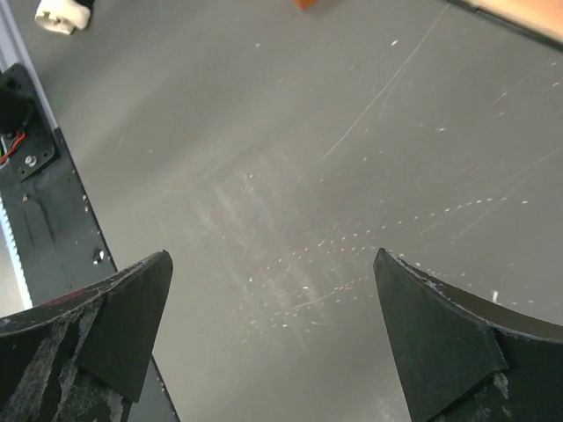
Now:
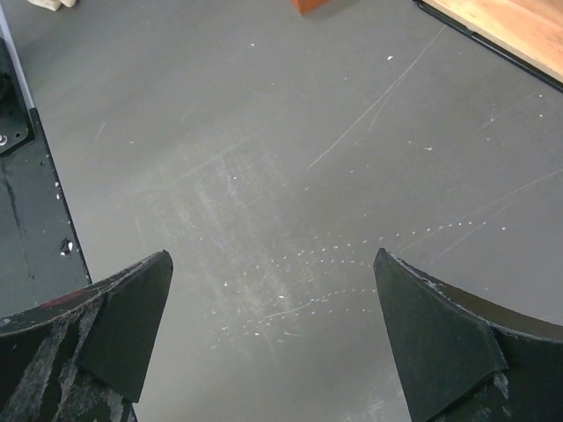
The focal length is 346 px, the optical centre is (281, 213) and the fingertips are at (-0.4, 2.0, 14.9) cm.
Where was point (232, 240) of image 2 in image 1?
[253, 236]
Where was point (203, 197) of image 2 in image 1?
[222, 197]
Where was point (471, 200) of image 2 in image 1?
[488, 177]
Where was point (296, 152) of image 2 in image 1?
[309, 145]
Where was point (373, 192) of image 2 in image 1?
[388, 177]
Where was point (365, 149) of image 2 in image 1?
[377, 136]
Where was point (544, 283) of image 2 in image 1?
out of view
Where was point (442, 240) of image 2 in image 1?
[461, 219]
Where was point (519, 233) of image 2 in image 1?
[541, 206]
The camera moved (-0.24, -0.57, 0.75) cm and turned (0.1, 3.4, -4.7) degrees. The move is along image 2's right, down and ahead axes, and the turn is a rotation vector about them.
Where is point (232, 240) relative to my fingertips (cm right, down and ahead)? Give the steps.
Match in image 1: (253, 236)
Lens distortion: small
With the camera's turn undone = (253, 236) rotated by (-0.1, -3.4, 4.7) degrees = (230, 234)
Parallax in y = 234 − 240 = -6 px, too small to triangulate
Estimated depth ≈ 35.3 cm
Right of the camera = (x − centre x) × depth / focal length = (232 − 281) × 35.3 / 346 = -5.0 cm
Down from the camera = (y − centre y) × depth / focal length = (240 − 213) × 35.3 / 346 = 2.8 cm
From the fingertips = (right, down, depth) − fingertips = (-5.0, 2.8, 35.3) − (-0.4, 2.0, 14.9) = (-4.6, 0.8, 20.4) cm
Between the fingers? no
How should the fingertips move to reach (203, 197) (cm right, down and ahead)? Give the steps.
Match in image 1: (222, 197)
Lens distortion: small
With the camera's turn undone = (222, 197) rotated by (-0.1, -3.4, 4.7) degrees = (202, 192)
Parallax in y = 192 − 197 = -5 px, too small to triangulate
Estimated depth ≈ 37.1 cm
Right of the camera = (x − centre x) × depth / focal length = (203 − 281) × 37.1 / 346 = -8.4 cm
Down from the camera = (y − centre y) × depth / focal length = (197 − 213) × 37.1 / 346 = -1.7 cm
From the fingertips = (right, down, depth) − fingertips = (-8.4, -1.7, 37.1) − (-0.4, 2.0, 14.9) = (-8.0, -3.7, 22.2) cm
Between the fingers? no
